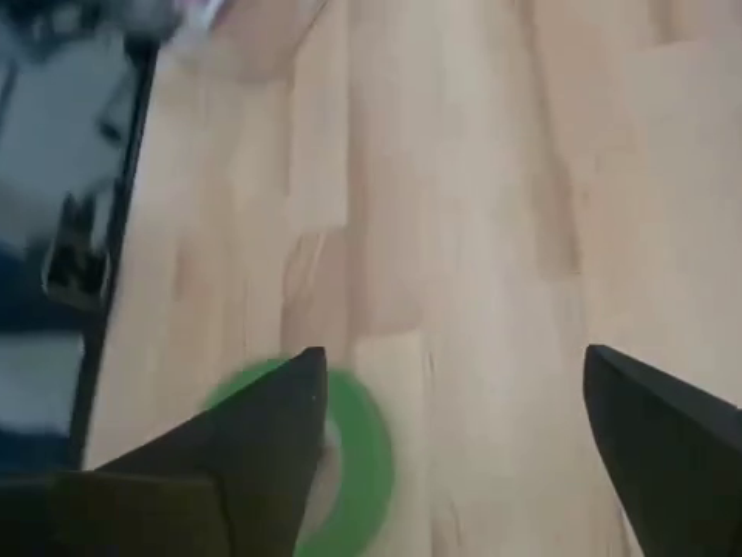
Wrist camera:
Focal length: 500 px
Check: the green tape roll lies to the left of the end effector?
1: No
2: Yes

2

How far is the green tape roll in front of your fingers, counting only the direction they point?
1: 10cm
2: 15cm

1

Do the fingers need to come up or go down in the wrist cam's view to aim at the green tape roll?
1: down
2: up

1

